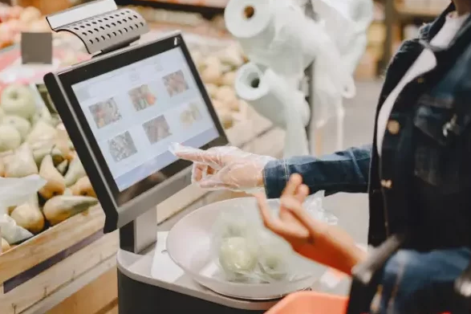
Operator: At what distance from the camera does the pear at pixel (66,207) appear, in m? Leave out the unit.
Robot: 2.06
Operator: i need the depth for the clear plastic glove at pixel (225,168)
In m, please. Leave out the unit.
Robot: 1.81
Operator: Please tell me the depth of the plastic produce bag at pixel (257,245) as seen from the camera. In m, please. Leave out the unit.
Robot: 1.82
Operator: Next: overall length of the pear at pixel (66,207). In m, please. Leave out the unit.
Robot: 0.11
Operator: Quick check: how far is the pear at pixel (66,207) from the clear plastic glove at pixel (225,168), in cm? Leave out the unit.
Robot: 41
